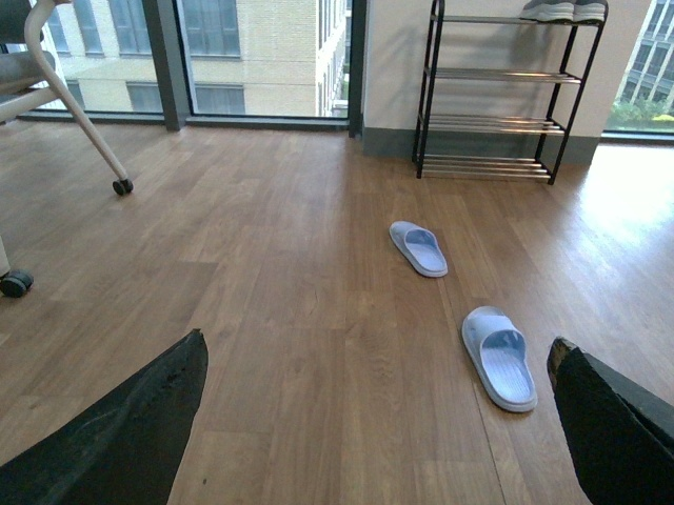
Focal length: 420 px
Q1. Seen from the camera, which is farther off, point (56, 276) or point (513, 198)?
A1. point (513, 198)

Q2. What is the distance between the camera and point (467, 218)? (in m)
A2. 1.27 m

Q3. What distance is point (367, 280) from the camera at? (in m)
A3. 0.99 m

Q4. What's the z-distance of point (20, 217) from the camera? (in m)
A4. 1.25 m

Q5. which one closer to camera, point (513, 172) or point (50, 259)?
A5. point (50, 259)

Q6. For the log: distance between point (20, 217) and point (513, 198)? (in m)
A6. 1.54 m

